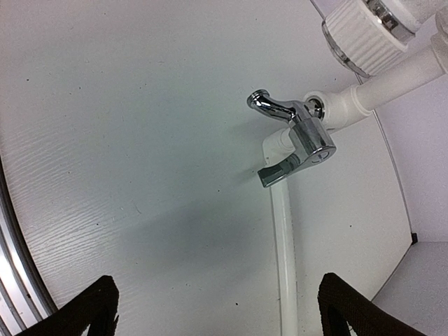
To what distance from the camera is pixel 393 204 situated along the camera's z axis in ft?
1.532

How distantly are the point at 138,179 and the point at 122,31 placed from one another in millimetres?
223

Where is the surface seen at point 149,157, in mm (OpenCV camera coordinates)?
(-85, -13, 285)

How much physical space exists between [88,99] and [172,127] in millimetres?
117

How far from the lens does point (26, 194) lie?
22.0 cm

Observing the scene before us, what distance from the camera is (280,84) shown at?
388 millimetres

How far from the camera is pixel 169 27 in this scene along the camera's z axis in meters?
0.329

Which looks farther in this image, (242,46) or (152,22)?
(242,46)

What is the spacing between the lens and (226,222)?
307mm

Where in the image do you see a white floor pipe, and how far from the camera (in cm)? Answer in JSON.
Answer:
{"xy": [283, 252], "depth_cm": 30.9}

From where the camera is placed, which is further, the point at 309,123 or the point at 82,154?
the point at 82,154

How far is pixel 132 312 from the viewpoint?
0.792 feet

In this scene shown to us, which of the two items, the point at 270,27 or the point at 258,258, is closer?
the point at 258,258

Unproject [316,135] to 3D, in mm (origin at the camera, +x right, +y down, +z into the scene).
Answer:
(73, -25, 170)

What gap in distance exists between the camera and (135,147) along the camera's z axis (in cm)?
28.1

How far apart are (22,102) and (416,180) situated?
0.814m

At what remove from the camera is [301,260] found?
340 mm

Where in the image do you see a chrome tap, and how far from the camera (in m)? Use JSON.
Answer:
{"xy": [291, 137], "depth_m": 0.185}

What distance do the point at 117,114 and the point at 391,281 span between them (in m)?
0.641
